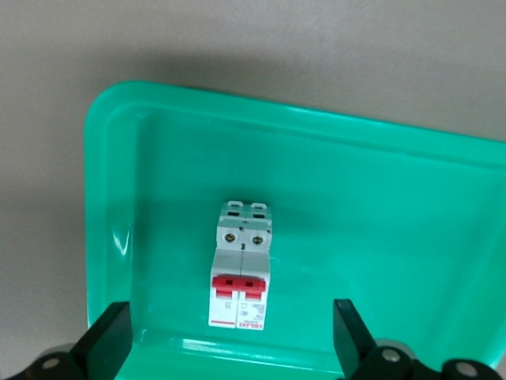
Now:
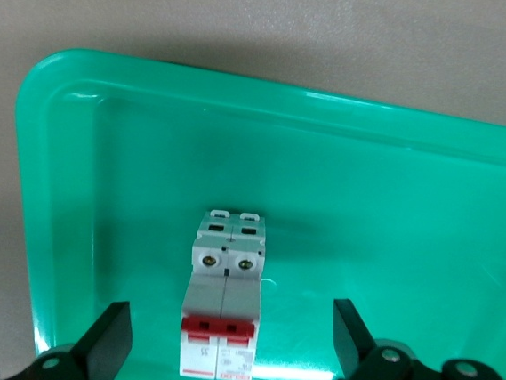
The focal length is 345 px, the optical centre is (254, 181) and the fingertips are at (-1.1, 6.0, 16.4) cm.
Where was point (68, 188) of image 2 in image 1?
[119, 184]
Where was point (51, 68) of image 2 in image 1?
[112, 95]
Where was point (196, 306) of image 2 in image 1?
[222, 269]
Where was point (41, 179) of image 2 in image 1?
[101, 177]
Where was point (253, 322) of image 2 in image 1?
[265, 280]
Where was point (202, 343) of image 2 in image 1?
[226, 298]
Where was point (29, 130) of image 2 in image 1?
[94, 140]
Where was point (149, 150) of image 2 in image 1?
[180, 153]
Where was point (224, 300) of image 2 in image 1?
[242, 265]
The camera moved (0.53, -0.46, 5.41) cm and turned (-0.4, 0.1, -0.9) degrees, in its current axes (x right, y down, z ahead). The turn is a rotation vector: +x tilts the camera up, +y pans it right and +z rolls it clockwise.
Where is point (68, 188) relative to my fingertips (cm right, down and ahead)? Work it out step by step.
In image 1: (119, 184)
Lens distortion: small
Without the rotation = (119, 184) rotated by (0.4, -0.1, 0.9) degrees = (118, 179)
Parallax in x = 118 - 68 = 50 px
Pixels from centre = 118 - 254 = -136 px
Depth = (focal length * move right - pixels from centre * move ahead) / parallax = (345 * 0.53 - (-136) * 5.41) / 50 = (182.85 - (-735.76)) / 50 = 918.61 / 50 = 18.4 cm
Right of the camera = (x - centre x) * depth / focal length = (68 - 254) * 18.4 / 345 = -9.9 cm
Down from the camera = (y - centre y) * depth / focal length = (188 - 181) * 18.4 / 345 = 0.4 cm
From the fingertips = (right, down, depth) - fingertips = (-9.9, 0.4, 18.4) - (-1.1, 6.0, 16.4) = (-8.8, -5.6, 2.0) cm
Between the fingers? no
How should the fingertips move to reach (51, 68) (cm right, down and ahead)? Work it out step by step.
In image 1: (112, 95)
Lens distortion: small
Without the rotation = (112, 95) rotated by (0.4, -0.1, 0.9) degrees = (112, 90)
Parallax in x = 112 - 51 = 61 px
Pixels from centre = 112 - 254 = -142 px
Depth = (focal length * move right - pixels from centre * move ahead) / parallax = (345 * 0.53 - (-142) * 5.41) / 61 = (182.85 - (-768.22)) / 61 = 951.07 / 61 = 15.6 cm
Right of the camera = (x - centre x) * depth / focal length = (51 - 254) * 15.6 / 345 = -9.2 cm
Down from the camera = (y - centre y) * depth / focal length = (68 - 181) * 15.6 / 345 = -5.1 cm
From the fingertips = (right, down, depth) - fingertips = (-9.2, -5.1, 15.6) - (-1.1, 6.0, 16.4) = (-8.1, -11.1, -0.8) cm
Between the fingers? no
